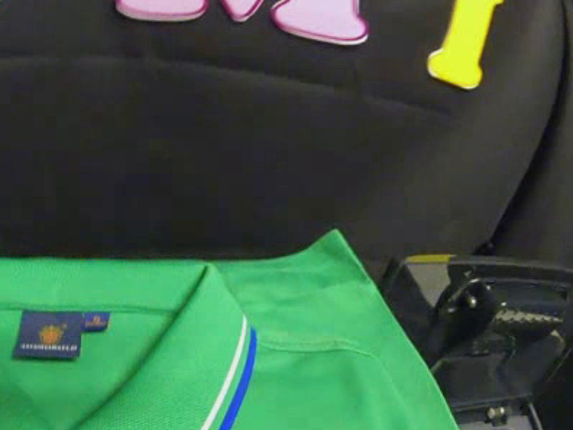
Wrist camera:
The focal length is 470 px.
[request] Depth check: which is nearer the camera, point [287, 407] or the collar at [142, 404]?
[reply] collar at [142, 404]
